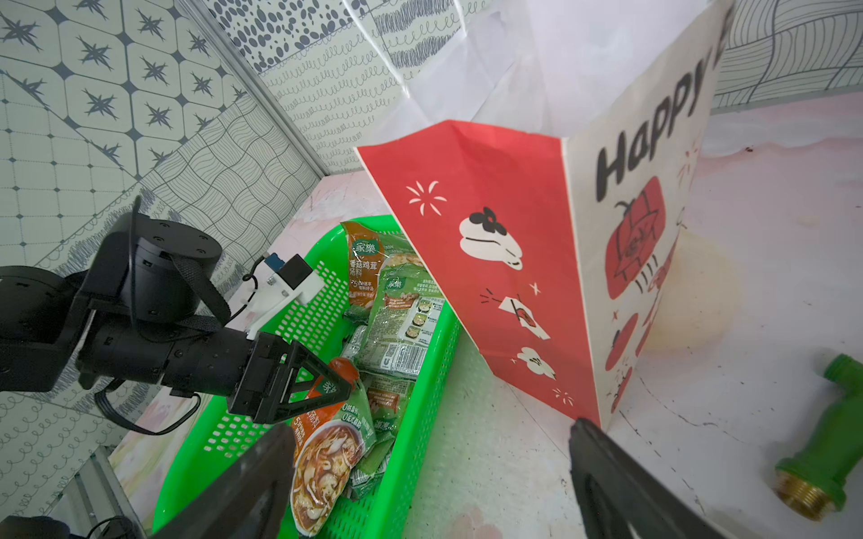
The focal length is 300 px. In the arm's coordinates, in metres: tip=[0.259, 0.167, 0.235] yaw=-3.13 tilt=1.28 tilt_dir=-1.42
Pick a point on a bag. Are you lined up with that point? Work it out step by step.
Bag: pixel (540, 221)
Spot straight below the gripper: (542, 529)
Gap right in the picture ≈ 0.052 m
Gap up in the picture ≈ 0.062 m
Picture right, in the arm's axes = (cos(yaw), sin(yaw)) = (cos(-3.13), sin(-3.13)) = (-1.000, -0.012)
Picture up, in the arm's axes = (-sin(yaw), cos(yaw)) = (0.012, -1.000)
Move = gap right × picture right + gap up × picture up = 0.052 × (-1.000, -0.012) + 0.062 × (0.012, -1.000) = (-0.051, -0.063) m
Target = tip + move = (0.259, 0.167) + (-0.051, -0.063) = (0.208, 0.104) m
Length of the move = √((-0.051)² + (-0.063)²) = 0.081 m
Lined up (within 0.02 m)? 0.081 ≥ 0.02, so no
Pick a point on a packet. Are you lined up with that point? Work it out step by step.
Packet: pixel (334, 431)
Spot straight below the gripper: (542, 529)
Gap right in the picture ≈ -0.184 m
Gap up in the picture ≈ 0.075 m
Picture right, in the arm's axes = (cos(yaw), sin(yaw)) = (cos(-3.13), sin(-3.13)) = (-1.000, -0.012)
Picture up, in the arm's axes = (-sin(yaw), cos(yaw)) = (0.012, -1.000)
Move = gap right × picture right + gap up × picture up = -0.184 × (-1.000, -0.012) + 0.075 × (0.012, -1.000) = (0.185, -0.073) m
Target = tip + move = (0.259, 0.167) + (0.185, -0.073) = (0.444, 0.094) m
Length of the move = √(0.185² + (-0.073)²) = 0.199 m
Lined up (within 0.02 m)? 0.199 ≥ 0.02, so no
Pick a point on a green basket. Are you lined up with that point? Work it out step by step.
Green basket: pixel (223, 435)
Spot straight below the gripper: (542, 529)
Gap right in the picture ≈ -0.321 m
Gap up in the picture ≈ 0.080 m
Picture right, in the arm's axes = (cos(yaw), sin(yaw)) = (cos(-3.13), sin(-3.13)) = (-1.000, -0.012)
Picture up, in the arm's axes = (-sin(yaw), cos(yaw)) = (0.012, -1.000)
Move = gap right × picture right + gap up × picture up = -0.321 × (-1.000, -0.012) + 0.080 × (0.012, -1.000) = (0.322, -0.076) m
Target = tip + move = (0.259, 0.167) + (0.322, -0.076) = (0.581, 0.091) m
Length of the move = √(0.322² + (-0.076)²) = 0.331 m
Lined up (within 0.02 m)? 0.331 ≥ 0.02, so no
